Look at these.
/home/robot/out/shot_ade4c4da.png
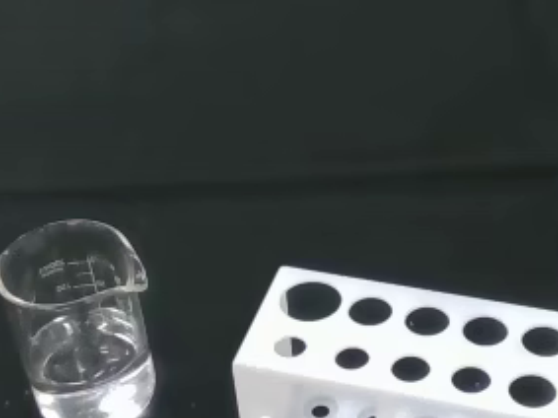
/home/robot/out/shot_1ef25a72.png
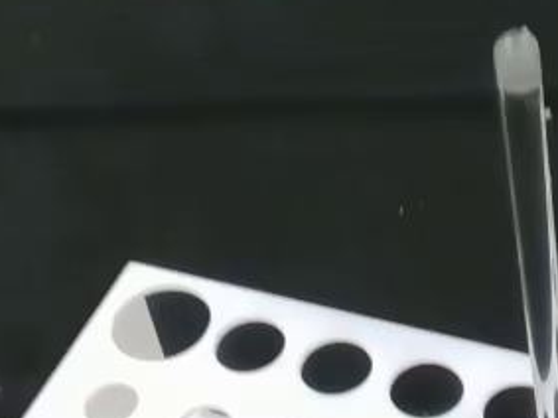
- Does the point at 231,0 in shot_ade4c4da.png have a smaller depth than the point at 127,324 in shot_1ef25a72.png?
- No
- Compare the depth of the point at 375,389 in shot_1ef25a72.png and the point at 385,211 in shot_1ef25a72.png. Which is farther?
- The point at 385,211 in shot_1ef25a72.png
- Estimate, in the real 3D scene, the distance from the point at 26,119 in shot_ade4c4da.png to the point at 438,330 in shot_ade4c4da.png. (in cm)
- Around 40.8 cm
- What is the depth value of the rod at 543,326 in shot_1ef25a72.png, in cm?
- Around 24.9 cm
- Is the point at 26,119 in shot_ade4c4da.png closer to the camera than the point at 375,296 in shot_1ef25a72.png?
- No
